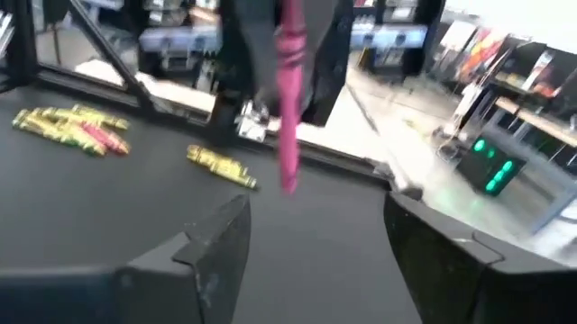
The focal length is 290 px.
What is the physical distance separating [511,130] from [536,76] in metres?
0.687

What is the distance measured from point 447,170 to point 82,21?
344.7 cm

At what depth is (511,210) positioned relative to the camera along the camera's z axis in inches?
112.74

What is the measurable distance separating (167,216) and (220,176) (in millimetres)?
122

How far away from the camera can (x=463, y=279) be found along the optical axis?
6.5cm

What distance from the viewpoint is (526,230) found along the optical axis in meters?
2.605

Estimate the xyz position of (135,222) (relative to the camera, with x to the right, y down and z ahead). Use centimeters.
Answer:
(-18.2, 7.5, 34.9)

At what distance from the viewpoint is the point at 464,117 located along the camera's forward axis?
3662 millimetres

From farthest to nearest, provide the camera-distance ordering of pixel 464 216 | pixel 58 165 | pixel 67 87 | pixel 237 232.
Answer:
1. pixel 464 216
2. pixel 67 87
3. pixel 58 165
4. pixel 237 232

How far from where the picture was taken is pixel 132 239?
0.328 meters

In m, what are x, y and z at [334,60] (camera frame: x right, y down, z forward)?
(0.026, -0.055, 0.160)

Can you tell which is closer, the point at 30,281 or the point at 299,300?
the point at 30,281

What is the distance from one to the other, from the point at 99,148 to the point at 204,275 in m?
0.453

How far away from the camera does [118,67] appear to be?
0.508m

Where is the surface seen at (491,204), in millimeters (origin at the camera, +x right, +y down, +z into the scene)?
(1985, 435, 2821)

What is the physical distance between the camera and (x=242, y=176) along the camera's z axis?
489 mm

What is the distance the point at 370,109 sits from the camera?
4071 mm

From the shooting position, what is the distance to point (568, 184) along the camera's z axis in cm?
251.1

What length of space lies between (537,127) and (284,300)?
3.667 metres

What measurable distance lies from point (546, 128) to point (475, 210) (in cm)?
104.8

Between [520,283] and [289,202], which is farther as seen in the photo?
[289,202]

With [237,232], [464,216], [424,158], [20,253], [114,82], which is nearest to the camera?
[237,232]
